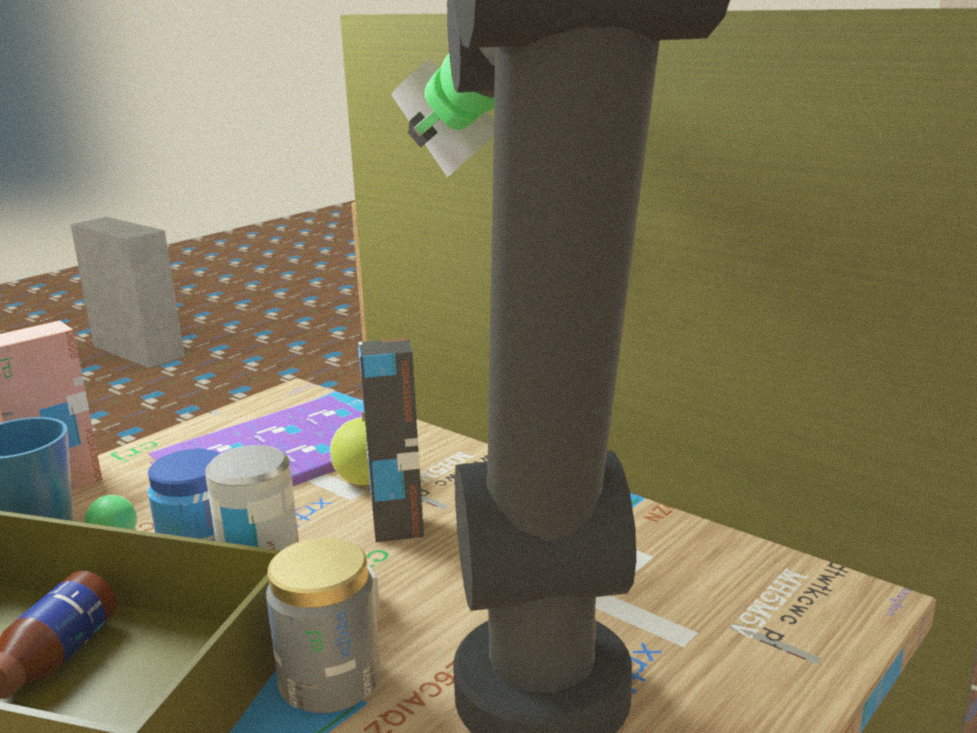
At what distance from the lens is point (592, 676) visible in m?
0.653

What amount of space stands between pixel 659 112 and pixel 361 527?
499mm

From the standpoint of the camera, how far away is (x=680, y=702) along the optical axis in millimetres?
677

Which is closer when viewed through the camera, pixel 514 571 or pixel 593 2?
pixel 593 2

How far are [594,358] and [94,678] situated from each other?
18.42 inches

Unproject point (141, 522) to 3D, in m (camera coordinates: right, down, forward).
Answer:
(-0.334, 0.150, 0.932)

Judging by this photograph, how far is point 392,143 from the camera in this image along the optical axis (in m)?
1.219

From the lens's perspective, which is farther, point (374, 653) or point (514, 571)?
point (374, 653)

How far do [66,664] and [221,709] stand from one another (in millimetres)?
161

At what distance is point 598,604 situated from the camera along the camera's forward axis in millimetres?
786

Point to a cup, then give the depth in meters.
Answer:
(37, 469), 0.845 meters

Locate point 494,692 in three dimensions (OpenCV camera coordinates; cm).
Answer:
(0.4, 21.6, 64.1)

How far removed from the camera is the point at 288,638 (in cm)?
65.3

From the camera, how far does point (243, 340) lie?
13.661ft

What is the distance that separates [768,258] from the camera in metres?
0.934

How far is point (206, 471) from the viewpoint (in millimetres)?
767

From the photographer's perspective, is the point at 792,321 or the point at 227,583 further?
the point at 792,321

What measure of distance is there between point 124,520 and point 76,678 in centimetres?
18.8

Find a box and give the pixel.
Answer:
(392, 438)
